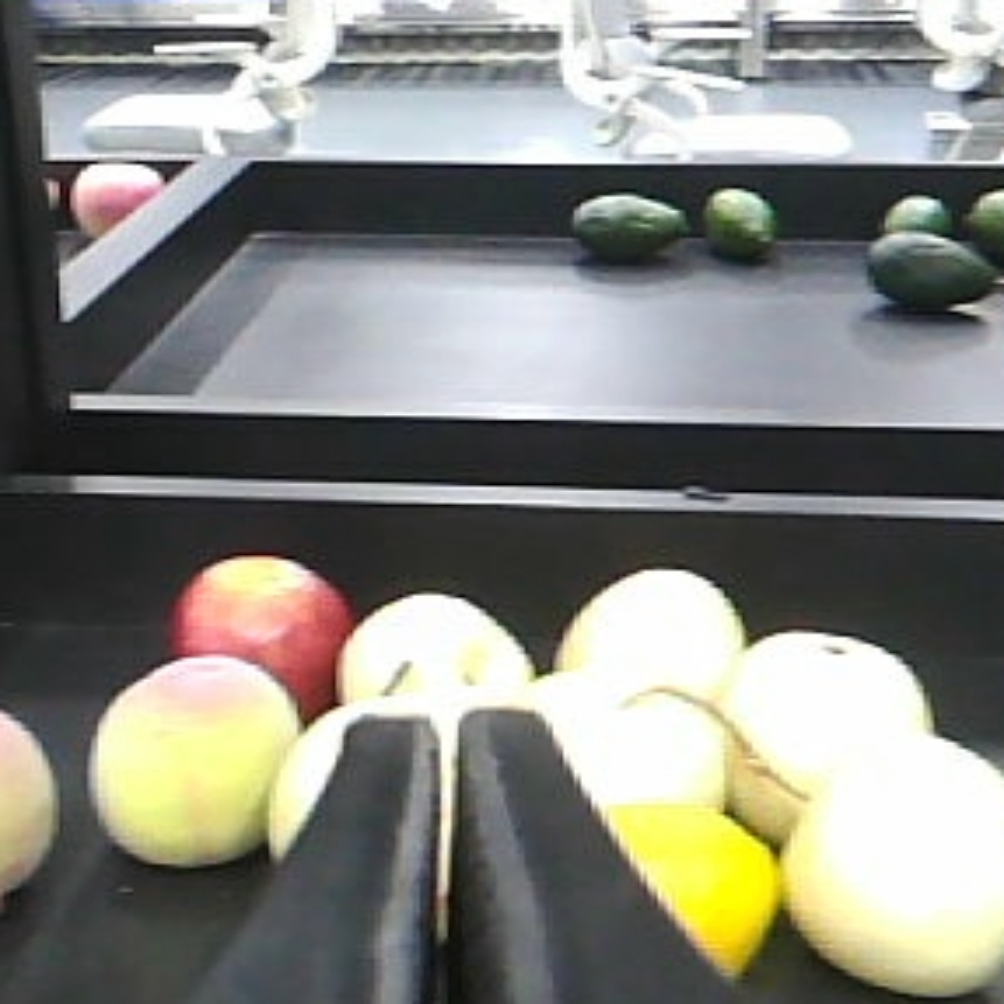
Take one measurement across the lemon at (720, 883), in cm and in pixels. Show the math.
True size ≈ 5.1 cm
Edges: (656, 805), (765, 937)
Size in the image = √((765 - 656)² + (937 - 805)²) = 171 px
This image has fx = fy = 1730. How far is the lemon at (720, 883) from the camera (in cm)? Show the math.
Distance = focal length · true size / size in the image = 1730 · 5.1 / 171 = 51.6 cm
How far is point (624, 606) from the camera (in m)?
0.675
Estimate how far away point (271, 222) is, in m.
1.565
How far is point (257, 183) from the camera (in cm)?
155.5
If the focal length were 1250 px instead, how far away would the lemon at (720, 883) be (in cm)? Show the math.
Distance = focal length · true size / size in the image = 1250 · 5.1 / 171 = 37.3 cm
